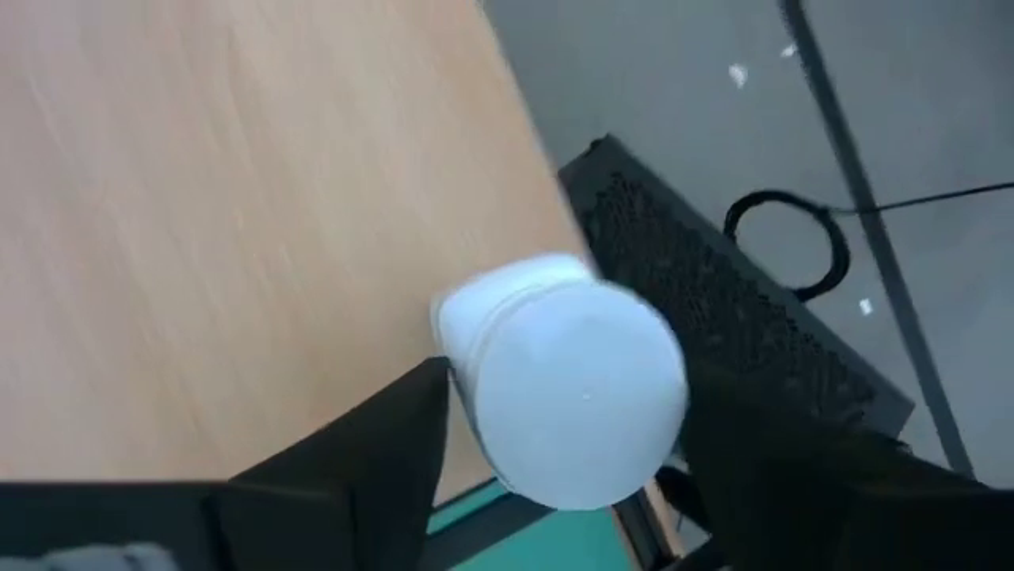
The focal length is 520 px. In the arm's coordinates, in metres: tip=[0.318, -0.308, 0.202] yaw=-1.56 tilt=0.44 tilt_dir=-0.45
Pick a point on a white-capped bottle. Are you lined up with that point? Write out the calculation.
White-capped bottle: pixel (563, 381)
Spot straight below the gripper: (557, 377)
Error right in the image ≈ -0.004 m
Error up in the image ≈ 0.002 m
Image right, in the arm's axes = (cos(yaw), sin(yaw)) = (cos(-1.56), sin(-1.56)) = (0.011, -1.000)
Image up, in the arm's axes = (-sin(yaw), cos(yaw)) = (1.000, 0.011)
Move = error right × image right + error up × image up = -0.004 × (0.011, -1.000) + 0.002 × (1.000, 0.011) = (0.002, 0.004) m
New position = tip + move = (0.318, -0.308) + (0.002, 0.004) = (0.320, -0.304) m
Length of the move = √(0.002² + 0.004²) = 0.004 m
Lined up (within 0.02 m)? 0.004 < 0.02, so yes
